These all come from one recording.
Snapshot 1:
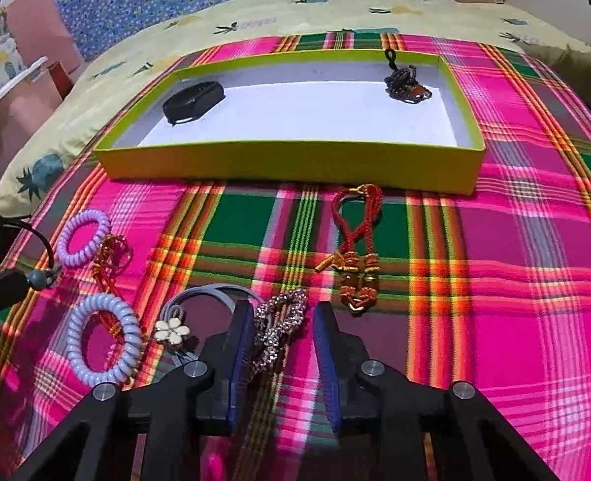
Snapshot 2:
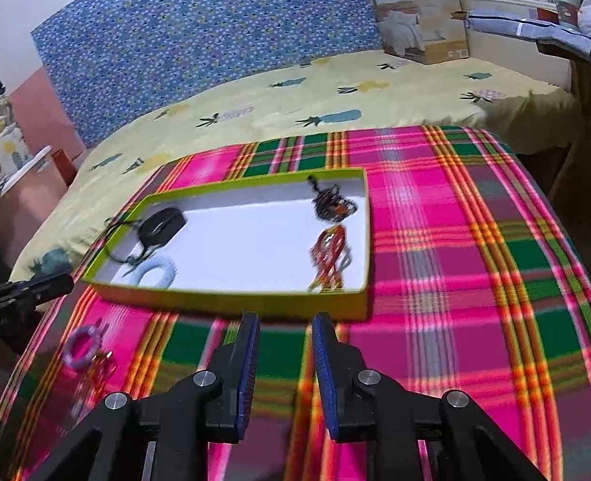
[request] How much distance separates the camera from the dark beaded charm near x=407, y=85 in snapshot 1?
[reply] 8.5 inches.
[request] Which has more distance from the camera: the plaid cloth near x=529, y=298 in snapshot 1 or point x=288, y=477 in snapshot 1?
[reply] The plaid cloth near x=529, y=298 in snapshot 1.
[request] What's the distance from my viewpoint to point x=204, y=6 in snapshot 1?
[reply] 40.7 inches.
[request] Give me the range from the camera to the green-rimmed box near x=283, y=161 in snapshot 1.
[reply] 6.6 inches.
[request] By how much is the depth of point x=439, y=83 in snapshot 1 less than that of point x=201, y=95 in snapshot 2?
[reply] 39.5 inches.
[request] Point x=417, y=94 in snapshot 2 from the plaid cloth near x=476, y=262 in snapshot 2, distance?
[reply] 28.5 inches.
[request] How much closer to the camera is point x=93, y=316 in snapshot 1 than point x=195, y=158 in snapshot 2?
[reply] 13.4 inches.
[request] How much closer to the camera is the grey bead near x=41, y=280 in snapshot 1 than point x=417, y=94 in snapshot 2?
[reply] 23.7 inches.
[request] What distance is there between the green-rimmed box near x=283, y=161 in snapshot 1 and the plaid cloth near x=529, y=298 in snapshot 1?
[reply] 6.0 inches.
